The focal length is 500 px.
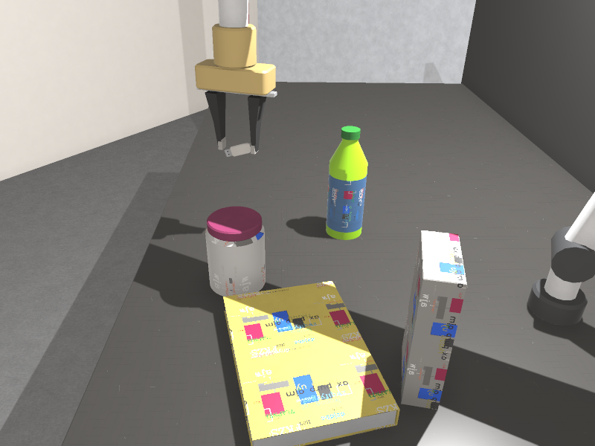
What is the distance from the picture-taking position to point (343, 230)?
2.774ft

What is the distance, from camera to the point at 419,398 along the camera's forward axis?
54.7cm

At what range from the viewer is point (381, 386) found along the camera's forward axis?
0.545 meters

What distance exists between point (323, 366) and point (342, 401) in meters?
0.052

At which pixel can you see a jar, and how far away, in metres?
(236, 250), 0.665 metres

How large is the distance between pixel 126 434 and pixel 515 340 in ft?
1.593

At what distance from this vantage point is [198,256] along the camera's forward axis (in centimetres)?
80.3

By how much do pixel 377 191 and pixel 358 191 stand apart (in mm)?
216

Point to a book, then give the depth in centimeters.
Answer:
[304, 367], 56.7 centimeters

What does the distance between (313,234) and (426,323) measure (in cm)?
39.6

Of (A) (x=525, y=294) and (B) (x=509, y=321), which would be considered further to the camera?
(A) (x=525, y=294)

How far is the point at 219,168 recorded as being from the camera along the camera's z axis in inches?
43.55

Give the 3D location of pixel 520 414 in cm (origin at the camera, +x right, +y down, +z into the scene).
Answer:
(24.6, 21.1, 54.7)

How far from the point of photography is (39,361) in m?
1.734

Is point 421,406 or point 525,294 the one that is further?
point 525,294

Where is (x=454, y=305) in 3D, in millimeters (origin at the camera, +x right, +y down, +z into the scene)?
(151, 80, 477)

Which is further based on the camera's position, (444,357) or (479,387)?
(479,387)

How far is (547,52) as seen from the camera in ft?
3.959

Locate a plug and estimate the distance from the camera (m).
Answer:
(238, 149), 0.788 m

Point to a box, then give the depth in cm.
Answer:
(432,318), 49.0 cm

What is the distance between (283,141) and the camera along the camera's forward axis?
49.40 inches
